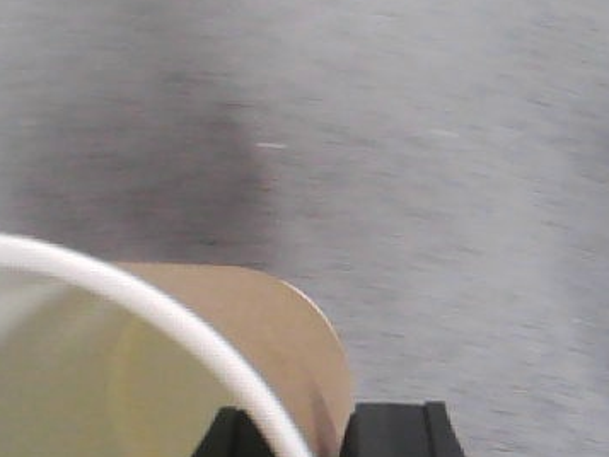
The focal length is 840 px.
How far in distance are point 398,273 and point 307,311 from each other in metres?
0.04

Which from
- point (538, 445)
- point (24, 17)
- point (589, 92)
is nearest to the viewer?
point (538, 445)

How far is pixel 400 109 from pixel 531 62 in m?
0.06

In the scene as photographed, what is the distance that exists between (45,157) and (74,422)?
7.85 inches

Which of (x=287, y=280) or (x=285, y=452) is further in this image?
(x=287, y=280)

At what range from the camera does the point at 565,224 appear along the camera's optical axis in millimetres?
325

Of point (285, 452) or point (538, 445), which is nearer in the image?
point (285, 452)

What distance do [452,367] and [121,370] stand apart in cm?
16.9

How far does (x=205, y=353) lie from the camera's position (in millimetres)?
87

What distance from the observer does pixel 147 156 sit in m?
0.34

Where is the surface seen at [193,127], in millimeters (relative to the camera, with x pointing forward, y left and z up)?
(346, 45, 41)

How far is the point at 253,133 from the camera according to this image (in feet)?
1.13

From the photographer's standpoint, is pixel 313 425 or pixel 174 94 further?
pixel 174 94

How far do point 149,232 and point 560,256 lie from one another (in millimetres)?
161

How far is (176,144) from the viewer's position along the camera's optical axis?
34.5 centimetres

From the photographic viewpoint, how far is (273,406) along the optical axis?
0.09m

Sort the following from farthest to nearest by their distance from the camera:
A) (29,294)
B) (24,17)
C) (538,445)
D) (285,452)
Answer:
(24,17) → (538,445) → (29,294) → (285,452)

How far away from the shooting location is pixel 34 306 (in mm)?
139

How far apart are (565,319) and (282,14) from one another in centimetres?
17.0

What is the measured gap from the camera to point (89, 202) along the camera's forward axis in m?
0.34

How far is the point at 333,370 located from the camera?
1.027 ft

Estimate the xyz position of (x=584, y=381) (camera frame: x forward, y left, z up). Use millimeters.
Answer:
(311, -105, -57)

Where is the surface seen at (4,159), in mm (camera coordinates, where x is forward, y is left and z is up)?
(348, 122, 28)
